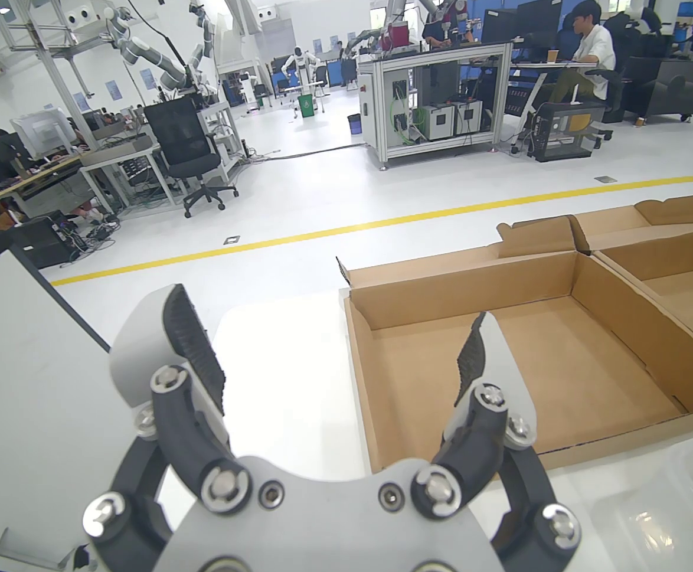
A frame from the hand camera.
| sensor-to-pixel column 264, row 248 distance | 205 cm. |
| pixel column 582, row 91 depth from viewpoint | 244 cm. |
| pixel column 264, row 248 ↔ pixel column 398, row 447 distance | 195 cm. |
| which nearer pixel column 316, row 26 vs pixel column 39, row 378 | Pixel column 39, row 378. |
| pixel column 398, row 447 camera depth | 26 cm. |
